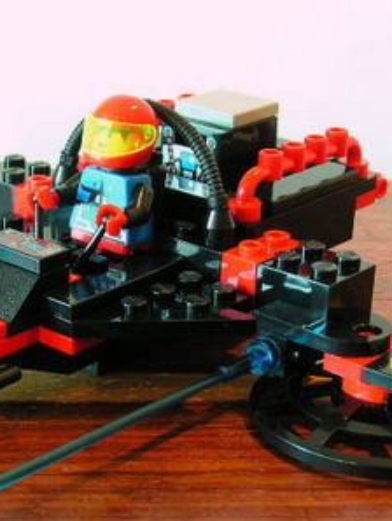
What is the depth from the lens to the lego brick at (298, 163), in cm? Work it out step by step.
Edges: (229, 200), (387, 180)
Actual span across the line of sight ≈ 3.3 cm
Apparent span = √((387 − 229)² + (200 − 180)²) = 159 px
Focal length ≈ 1240 px
Distance from the camera = focal length × actual span / apparent span = 1240 × 3.3 / 159 = 25.7 cm
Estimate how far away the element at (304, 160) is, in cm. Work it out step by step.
Edges: (229, 200), (387, 180)
Actual span across the line of sight ≈ 3.3 cm
Apparent span = √((387 − 229)² + (200 − 180)²) = 159 px
Distance from the camera = focal length × actual span / apparent span = 1240 × 3.3 / 159 = 25.7 cm
